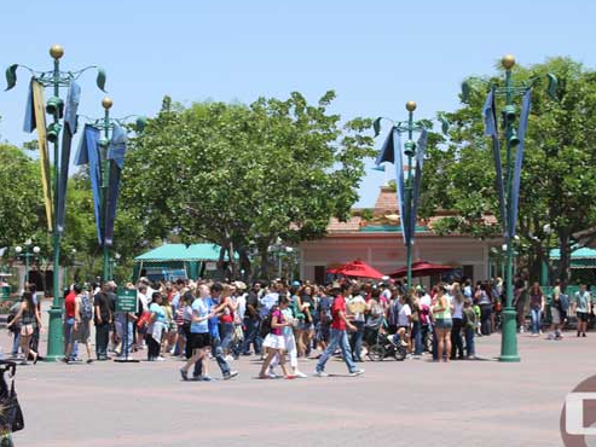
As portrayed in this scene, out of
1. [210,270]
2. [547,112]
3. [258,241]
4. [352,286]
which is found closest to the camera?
[352,286]

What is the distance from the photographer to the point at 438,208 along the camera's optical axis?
4496 centimetres

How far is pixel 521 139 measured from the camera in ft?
78.1

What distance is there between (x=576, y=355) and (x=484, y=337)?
863 cm

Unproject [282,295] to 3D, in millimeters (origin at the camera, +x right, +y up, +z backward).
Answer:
(-275, -1260, -19839)

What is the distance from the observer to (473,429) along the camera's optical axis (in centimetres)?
1199

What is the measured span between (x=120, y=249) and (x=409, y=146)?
144ft

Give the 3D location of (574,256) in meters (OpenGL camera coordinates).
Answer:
(13.73, -1.65, -56.06)

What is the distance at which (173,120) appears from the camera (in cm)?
4774

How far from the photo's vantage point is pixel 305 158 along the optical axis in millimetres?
48738

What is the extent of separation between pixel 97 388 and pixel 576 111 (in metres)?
26.2

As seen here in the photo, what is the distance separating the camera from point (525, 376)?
63.7ft

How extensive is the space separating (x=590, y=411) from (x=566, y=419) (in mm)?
543

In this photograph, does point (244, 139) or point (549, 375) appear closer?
point (549, 375)

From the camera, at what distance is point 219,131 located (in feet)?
152

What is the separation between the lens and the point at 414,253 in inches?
2033

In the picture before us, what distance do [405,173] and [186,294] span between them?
1115cm

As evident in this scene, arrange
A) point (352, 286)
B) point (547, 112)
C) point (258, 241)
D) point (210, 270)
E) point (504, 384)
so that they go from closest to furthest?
1. point (504, 384)
2. point (352, 286)
3. point (547, 112)
4. point (258, 241)
5. point (210, 270)

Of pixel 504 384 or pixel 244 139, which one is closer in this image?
pixel 504 384

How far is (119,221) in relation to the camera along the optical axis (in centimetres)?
5515

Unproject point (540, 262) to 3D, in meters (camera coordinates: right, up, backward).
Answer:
(9.34, -1.51, -43.47)

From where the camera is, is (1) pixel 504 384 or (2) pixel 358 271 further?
(2) pixel 358 271

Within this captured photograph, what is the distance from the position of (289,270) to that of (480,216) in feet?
101
